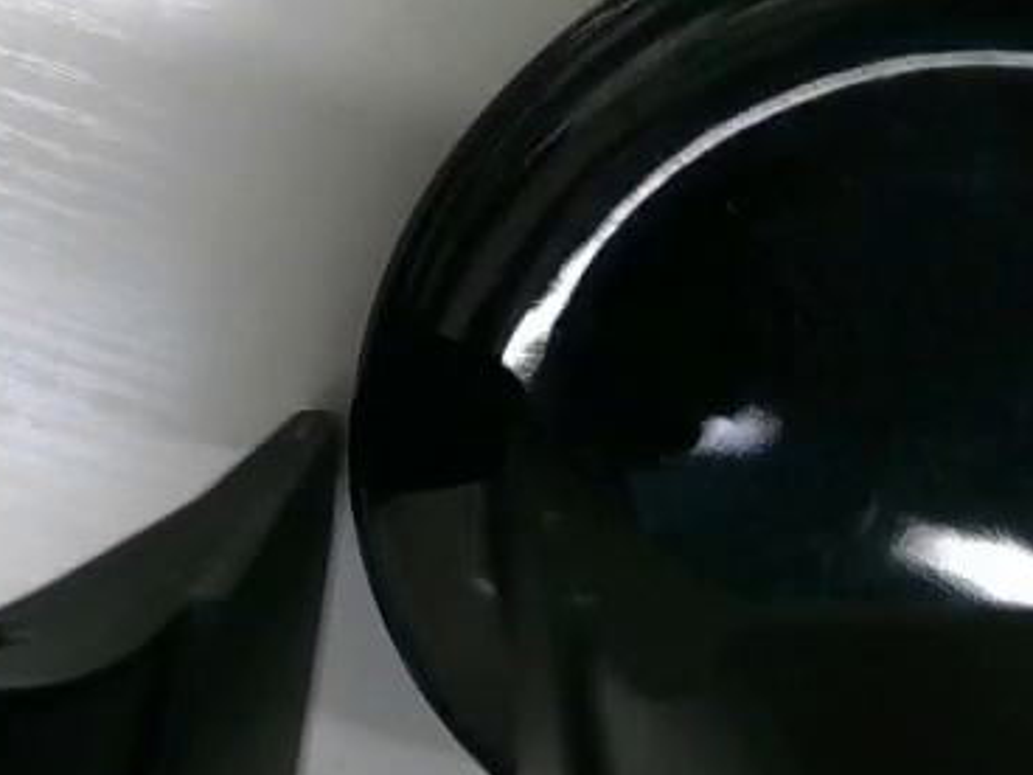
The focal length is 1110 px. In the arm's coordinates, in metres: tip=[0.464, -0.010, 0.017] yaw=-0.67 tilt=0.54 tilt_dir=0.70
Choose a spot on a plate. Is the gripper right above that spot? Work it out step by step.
Plate: at (910, 338)
Going straight down, the gripper lands at: (412, 442)
Gap right in the picture ≈ 0.066 m
Gap up in the picture ≈ 0.014 m
Picture right, in the arm's axes = (cos(yaw), sin(yaw)) = (cos(-0.67), sin(-0.67)) = (0.784, -0.621)
Picture up, in the arm's axes = (-sin(yaw), cos(yaw)) = (0.621, 0.784)
Move = gap right × picture right + gap up × picture up = 0.066 × (0.784, -0.621) + 0.014 × (0.621, 0.784) = (0.060, -0.030) m
Target = tip + move = (0.464, -0.010) + (0.060, -0.030) = (0.524, -0.040) m
Distance to move = √(0.060² + (-0.030)²) = 0.067 m
Lined up (within 0.02 m)? 0.067 ≥ 0.02, so no
